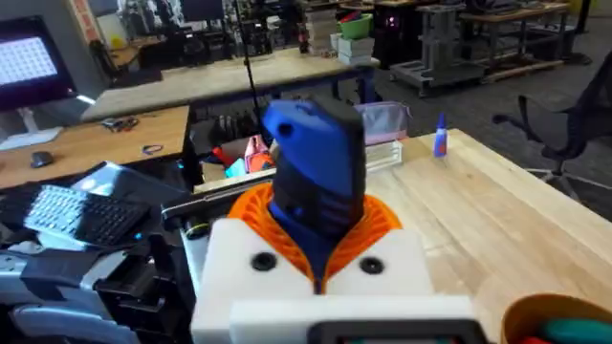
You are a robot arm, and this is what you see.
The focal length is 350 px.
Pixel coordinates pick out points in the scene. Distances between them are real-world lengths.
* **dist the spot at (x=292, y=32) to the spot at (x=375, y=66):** 1.56 metres
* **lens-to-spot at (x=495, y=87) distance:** 4.11 metres
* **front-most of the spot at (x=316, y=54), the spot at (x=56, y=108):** The spot at (x=56, y=108)
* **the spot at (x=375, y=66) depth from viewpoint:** 2.55 metres
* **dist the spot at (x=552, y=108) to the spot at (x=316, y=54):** 1.74 metres
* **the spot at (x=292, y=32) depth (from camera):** 3.76 metres
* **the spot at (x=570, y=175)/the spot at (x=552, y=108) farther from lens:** The spot at (x=570, y=175)
